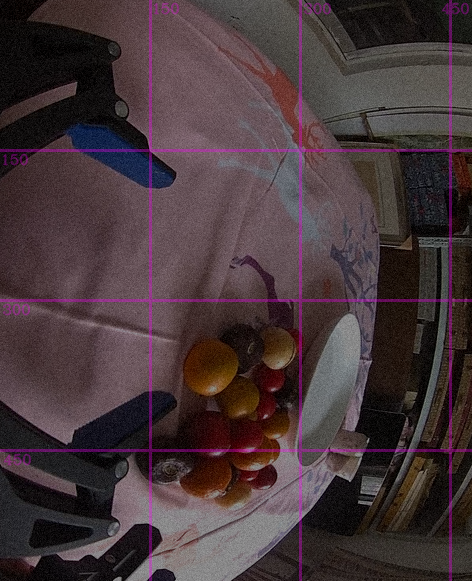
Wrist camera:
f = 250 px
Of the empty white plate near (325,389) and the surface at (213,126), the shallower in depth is the surface at (213,126).
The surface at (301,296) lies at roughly 31cm from the camera.
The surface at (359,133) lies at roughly 116cm from the camera.
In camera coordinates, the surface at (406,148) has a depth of 110cm.
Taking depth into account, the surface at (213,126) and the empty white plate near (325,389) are 42cm apart.
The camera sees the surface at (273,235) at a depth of 25cm.
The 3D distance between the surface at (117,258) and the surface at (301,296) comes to 23cm.
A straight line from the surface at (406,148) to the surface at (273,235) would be 159cm long.
